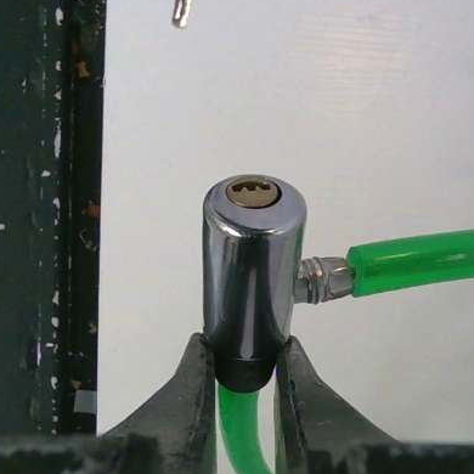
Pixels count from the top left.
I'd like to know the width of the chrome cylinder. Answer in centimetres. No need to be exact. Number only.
2
